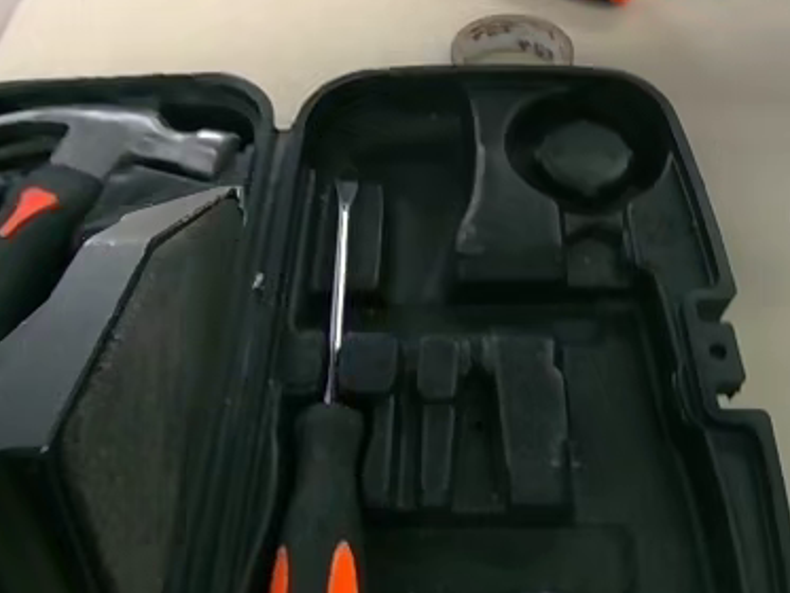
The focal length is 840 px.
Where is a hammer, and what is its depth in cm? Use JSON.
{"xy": [7, 265], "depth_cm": 26.4}
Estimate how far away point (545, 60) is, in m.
0.353
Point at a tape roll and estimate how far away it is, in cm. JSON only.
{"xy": [492, 39], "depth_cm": 36.6}
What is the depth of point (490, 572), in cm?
21.4
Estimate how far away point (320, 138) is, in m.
0.309
